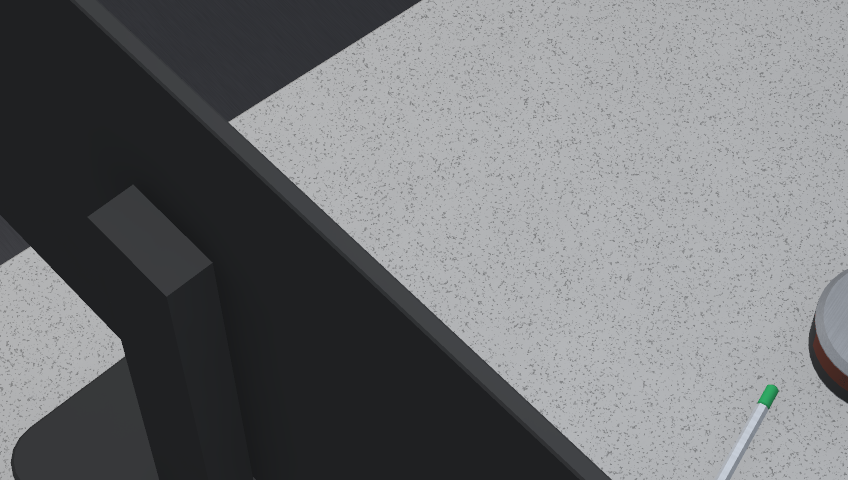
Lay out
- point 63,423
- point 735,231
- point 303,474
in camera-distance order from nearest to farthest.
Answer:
point 303,474
point 63,423
point 735,231

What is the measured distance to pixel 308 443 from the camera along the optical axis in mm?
932

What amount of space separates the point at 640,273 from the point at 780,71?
0.575ft

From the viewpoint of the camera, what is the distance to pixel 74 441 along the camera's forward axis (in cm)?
113.1

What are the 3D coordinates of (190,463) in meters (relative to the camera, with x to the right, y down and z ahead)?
(-0.116, 0.111, 1.018)

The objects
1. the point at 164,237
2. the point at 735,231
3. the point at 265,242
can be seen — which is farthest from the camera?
the point at 735,231

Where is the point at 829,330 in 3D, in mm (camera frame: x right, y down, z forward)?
(224, 50, 1134)

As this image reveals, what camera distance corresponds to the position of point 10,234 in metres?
2.115

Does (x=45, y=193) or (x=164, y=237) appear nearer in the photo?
(x=164, y=237)

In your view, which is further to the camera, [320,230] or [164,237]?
[164,237]

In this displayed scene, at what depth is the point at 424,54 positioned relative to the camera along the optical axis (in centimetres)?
128.7

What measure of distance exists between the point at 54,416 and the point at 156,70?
39.6 cm

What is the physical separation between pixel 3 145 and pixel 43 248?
86mm

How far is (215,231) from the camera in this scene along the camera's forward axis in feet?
2.784

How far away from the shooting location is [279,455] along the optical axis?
0.984m

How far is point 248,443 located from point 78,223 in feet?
0.451

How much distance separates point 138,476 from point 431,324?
431mm

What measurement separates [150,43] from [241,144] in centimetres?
150.4

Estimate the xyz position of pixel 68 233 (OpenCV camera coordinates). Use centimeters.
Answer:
(-18.1, -0.3, 104.4)

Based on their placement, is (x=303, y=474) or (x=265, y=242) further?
(x=303, y=474)

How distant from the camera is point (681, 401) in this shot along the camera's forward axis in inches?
45.29

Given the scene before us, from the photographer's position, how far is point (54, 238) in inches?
42.28

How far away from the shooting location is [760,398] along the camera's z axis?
3.754 feet
